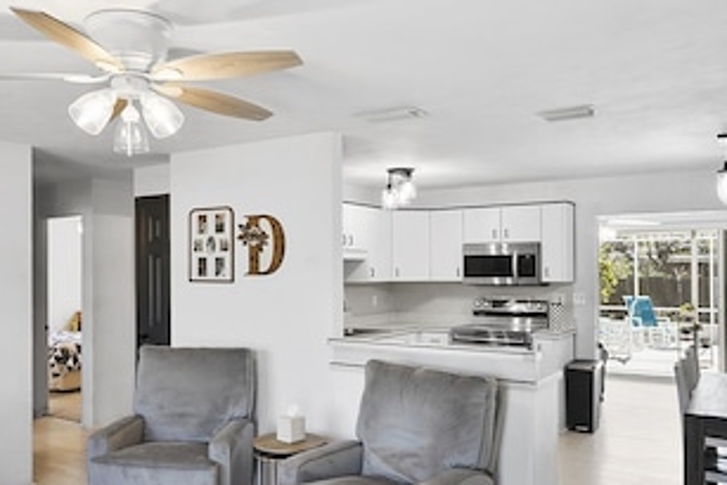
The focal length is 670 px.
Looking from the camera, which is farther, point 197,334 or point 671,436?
point 671,436

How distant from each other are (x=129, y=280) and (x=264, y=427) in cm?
242

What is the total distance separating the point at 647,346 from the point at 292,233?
21.5ft

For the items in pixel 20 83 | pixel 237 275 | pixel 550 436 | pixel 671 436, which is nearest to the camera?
pixel 20 83

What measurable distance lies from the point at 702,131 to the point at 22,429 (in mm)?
4833

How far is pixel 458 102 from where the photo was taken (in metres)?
3.59

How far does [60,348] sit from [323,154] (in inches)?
208

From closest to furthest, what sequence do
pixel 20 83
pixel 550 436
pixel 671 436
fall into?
pixel 20 83 < pixel 550 436 < pixel 671 436

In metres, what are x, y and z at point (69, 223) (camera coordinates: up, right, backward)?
(0.25, -4.05, -8.91)

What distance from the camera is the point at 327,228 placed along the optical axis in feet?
13.7

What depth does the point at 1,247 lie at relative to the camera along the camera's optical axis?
4.27 m

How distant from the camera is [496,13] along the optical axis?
2334mm

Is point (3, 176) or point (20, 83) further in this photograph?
point (3, 176)

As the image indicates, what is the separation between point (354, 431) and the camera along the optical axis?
13.4 ft

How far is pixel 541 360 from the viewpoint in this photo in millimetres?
3613

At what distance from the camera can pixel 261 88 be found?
3.17m

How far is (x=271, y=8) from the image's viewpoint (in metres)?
2.19

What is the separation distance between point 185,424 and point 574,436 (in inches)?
141

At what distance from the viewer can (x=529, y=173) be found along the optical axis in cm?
633

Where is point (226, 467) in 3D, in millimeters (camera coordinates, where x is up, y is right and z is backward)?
(-1229, -756, -3550)

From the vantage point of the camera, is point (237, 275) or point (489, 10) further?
point (237, 275)

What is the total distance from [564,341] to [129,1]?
5372mm

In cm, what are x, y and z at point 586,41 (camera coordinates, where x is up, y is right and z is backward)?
(76, 83, -265)
